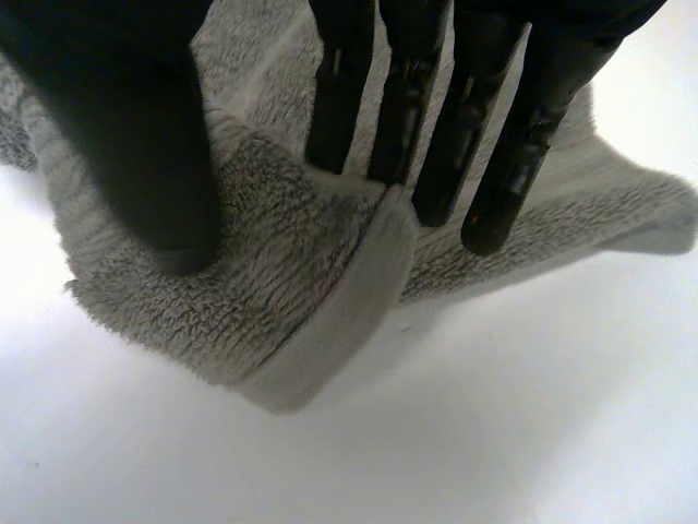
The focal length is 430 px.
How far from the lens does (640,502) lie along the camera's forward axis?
0.18 meters

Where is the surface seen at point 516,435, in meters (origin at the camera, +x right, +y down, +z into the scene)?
(0.071, 0.073, 0.178)

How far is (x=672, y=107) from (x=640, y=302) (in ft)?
0.66

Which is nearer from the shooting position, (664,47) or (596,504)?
(596,504)

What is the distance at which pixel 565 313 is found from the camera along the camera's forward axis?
0.21 m

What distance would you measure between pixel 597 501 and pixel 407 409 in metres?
0.09

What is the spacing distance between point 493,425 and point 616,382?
0.07 m

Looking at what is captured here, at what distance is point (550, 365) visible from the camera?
19.6 cm

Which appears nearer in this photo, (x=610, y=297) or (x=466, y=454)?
(x=466, y=454)

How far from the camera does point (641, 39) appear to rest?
0.37m

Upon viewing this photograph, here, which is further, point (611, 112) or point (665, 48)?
point (665, 48)

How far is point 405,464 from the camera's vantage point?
0.544 feet

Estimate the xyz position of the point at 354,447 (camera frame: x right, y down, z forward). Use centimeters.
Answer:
(0.4, 7.2, 16.5)

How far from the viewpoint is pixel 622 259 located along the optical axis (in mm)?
234

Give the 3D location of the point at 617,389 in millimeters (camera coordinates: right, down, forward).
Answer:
(128, 62, 201)

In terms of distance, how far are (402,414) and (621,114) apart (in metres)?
0.28

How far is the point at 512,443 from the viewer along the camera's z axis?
176 mm

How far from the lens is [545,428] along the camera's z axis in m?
0.18

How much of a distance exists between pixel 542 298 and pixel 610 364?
0.148ft

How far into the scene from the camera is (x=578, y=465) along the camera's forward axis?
0.18 m

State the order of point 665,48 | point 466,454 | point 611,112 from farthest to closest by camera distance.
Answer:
1. point 665,48
2. point 611,112
3. point 466,454

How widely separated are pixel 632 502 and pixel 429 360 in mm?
103

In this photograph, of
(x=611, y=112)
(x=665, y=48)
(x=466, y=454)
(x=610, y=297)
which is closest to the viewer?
(x=466, y=454)
